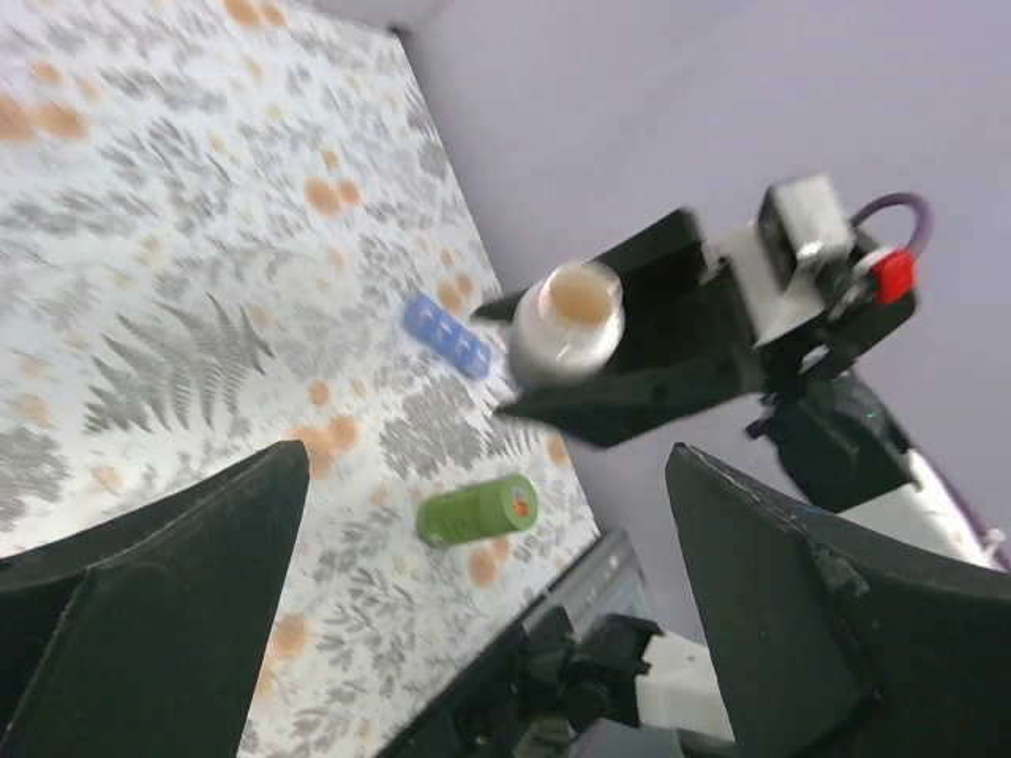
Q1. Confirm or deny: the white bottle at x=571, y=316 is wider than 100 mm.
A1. Nope

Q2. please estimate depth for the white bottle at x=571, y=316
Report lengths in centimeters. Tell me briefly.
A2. In camera coordinates, the white bottle at x=571, y=316 has a depth of 27 cm.

